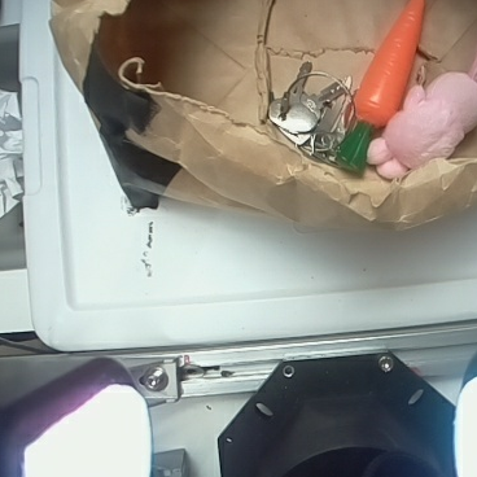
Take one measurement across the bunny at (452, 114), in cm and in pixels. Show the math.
Actual span ≈ 4.0 cm
Opposite edges: (420, 86), (471, 130)
Span in pixels = sqrt((471 - 420)^2 + (130 - 86)^2) = 67 px
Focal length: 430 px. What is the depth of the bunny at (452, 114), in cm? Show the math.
Distance = focal length * actual span / span in pixels = 430 * 4.0 / 67 = 25.7 cm
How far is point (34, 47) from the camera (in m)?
0.295
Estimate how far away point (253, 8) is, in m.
0.288
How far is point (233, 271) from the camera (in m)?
0.280
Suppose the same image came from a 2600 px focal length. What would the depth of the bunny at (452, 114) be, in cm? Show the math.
Distance = focal length * actual span / span in pixels = 2600 * 4.0 / 67 = 155.2 cm
